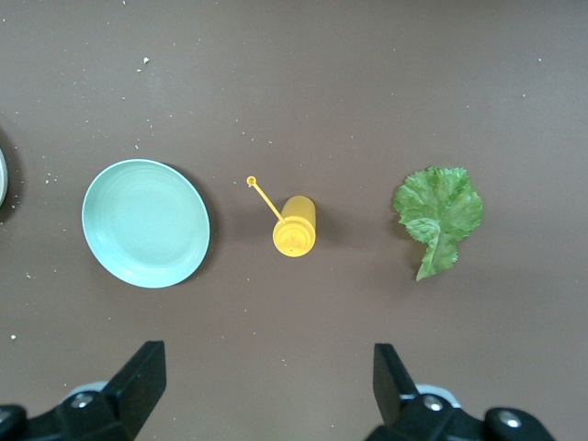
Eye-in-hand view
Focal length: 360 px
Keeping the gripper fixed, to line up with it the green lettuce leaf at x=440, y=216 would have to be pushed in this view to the left.
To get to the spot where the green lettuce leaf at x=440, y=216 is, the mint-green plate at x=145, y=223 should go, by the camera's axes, 44.1 centimeters right, 1.1 centimeters up and 4.0 centimeters back.
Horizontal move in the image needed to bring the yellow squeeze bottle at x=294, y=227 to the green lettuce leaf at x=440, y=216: right.
